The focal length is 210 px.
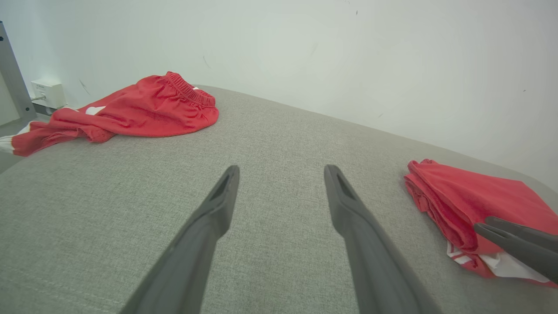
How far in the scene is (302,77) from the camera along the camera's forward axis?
2.096 feet

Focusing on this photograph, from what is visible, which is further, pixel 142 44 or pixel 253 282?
pixel 142 44

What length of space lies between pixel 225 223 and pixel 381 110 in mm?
705

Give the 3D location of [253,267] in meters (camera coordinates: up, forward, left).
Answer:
(-0.094, 0.192, 0.024)

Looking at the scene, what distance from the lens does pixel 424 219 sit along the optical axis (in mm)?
267

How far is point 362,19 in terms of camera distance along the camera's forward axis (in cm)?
54.7

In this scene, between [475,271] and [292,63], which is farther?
[292,63]

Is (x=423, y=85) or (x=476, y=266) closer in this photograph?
(x=476, y=266)

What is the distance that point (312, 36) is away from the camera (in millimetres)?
580

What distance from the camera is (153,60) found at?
656 millimetres

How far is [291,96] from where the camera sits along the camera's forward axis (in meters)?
0.671

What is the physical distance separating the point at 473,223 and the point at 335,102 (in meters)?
0.511

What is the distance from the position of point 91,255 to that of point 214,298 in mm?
115

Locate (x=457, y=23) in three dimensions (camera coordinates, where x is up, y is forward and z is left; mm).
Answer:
(376, 524, -469)

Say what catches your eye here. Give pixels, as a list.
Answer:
- white wall box [45, 89]

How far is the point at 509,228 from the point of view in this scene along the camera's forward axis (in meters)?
0.210

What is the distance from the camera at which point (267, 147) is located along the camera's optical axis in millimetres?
318

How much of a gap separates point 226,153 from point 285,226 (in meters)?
0.131
